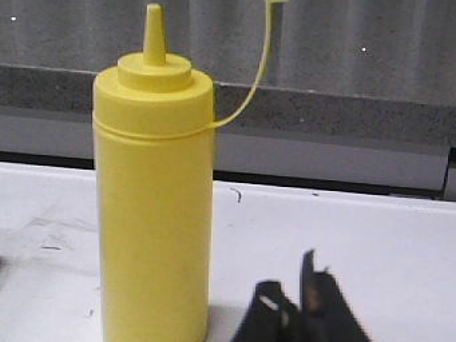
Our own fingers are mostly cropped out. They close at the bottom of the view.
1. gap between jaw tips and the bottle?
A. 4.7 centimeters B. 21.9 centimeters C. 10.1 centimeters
B. 21.9 centimeters
